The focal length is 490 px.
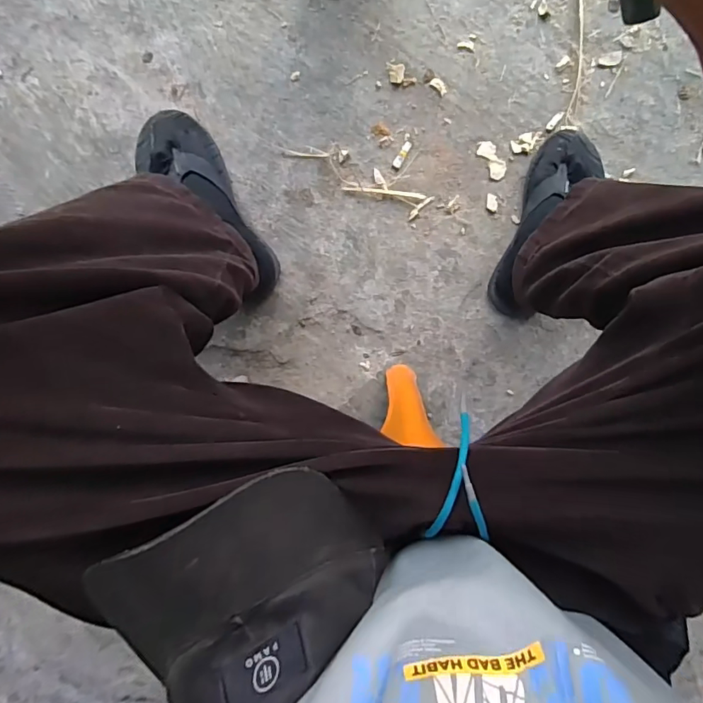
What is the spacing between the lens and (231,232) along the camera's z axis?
635 mm

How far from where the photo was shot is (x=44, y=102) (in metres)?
0.73

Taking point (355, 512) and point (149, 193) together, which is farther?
point (149, 193)

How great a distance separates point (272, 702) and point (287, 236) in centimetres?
57.9

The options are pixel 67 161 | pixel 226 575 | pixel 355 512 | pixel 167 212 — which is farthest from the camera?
pixel 67 161

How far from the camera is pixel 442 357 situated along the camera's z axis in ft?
2.55

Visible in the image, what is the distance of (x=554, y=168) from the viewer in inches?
25.69

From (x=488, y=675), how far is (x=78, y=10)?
89.8 centimetres

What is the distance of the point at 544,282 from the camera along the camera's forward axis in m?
0.57

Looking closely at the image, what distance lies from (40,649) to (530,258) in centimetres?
100.0

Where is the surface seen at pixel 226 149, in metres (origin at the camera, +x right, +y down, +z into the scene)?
(-0.177, -0.302, 0.730)

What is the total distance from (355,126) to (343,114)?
0.02 metres

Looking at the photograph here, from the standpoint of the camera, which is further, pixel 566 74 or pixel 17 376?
pixel 566 74

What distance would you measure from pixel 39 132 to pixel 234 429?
64.6 cm

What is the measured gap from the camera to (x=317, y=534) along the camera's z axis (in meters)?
0.33

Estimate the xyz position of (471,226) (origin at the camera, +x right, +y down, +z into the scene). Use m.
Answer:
(0.190, -0.197, 0.723)

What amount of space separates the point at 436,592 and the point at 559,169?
58.6cm

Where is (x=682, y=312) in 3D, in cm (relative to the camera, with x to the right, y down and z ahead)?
(23.4, -2.8, 31.4)

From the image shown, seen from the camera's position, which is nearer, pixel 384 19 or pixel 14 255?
pixel 14 255

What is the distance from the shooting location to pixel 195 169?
0.68 m

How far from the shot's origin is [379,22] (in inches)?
26.14

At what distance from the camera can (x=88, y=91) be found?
0.72 metres

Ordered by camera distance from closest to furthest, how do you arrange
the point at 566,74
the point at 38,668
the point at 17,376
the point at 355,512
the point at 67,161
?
the point at 17,376 → the point at 355,512 → the point at 566,74 → the point at 67,161 → the point at 38,668
